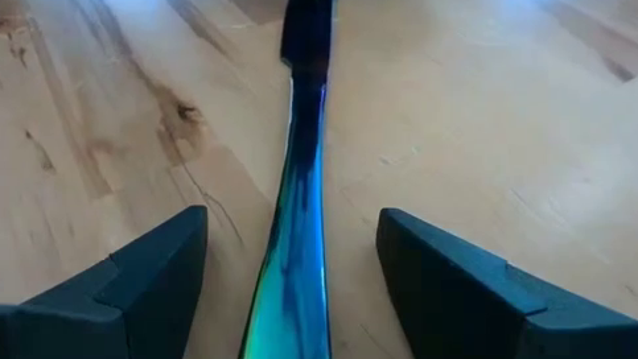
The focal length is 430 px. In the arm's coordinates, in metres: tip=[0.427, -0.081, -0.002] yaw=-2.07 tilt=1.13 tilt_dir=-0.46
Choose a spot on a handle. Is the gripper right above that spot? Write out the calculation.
Handle: at (295, 228)
Spot straight below the gripper: (296, 237)
Gap right in the image ≈ 0.000 m
Gap up in the image ≈ 0.002 m
Image right, in the arm's axes = (cos(yaw), sin(yaw)) = (cos(-2.07), sin(-2.07)) = (-0.479, -0.878)
Image up, in the arm's axes = (-sin(yaw), cos(yaw)) = (0.878, -0.479)
Move = gap right × image right + gap up × image up = 0.000 × (-0.479, -0.878) + 0.002 × (0.878, -0.479) = (0.002, -0.001) m
New position = tip + move = (0.427, -0.081) + (0.002, -0.001) = (0.429, -0.082) m
Length of the move = √(0.002² + (-0.001)²) = 0.002 m
Lined up (within 0.02 m)? 0.002 < 0.02, so yes
